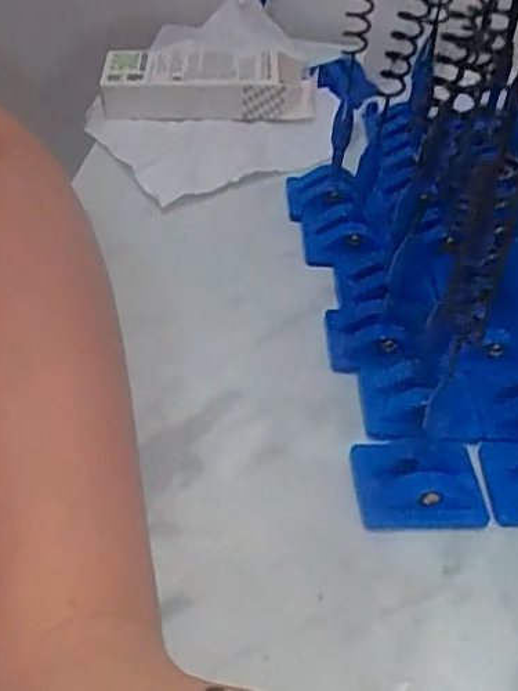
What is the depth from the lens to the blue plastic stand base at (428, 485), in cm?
27.7
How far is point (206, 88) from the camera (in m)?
0.451
